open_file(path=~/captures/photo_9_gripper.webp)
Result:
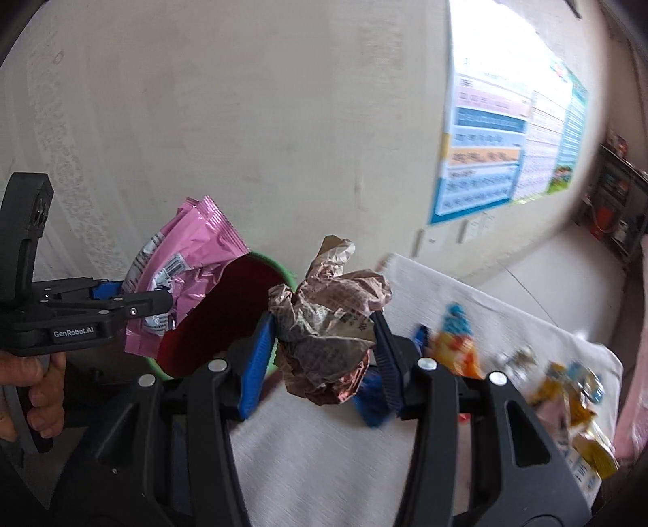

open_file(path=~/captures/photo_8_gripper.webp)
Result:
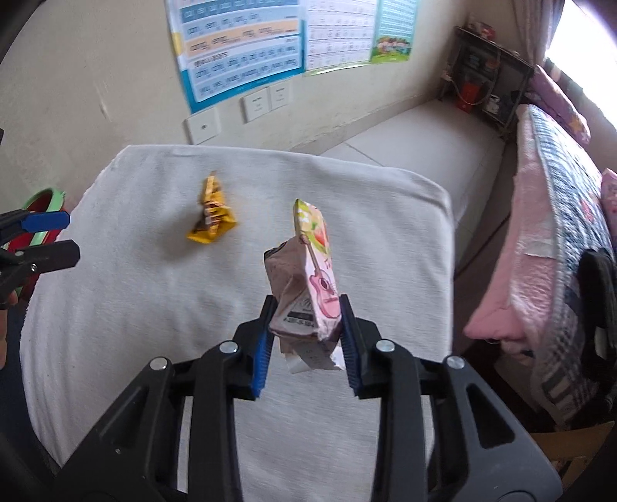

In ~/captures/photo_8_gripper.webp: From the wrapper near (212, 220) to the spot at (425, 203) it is 0.230 m.
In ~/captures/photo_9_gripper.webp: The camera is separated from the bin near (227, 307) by 0.459 m.
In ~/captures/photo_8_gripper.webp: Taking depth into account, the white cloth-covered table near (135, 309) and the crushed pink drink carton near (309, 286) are 0.193 m apart.
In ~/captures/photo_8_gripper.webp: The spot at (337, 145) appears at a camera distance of 1.028 m.
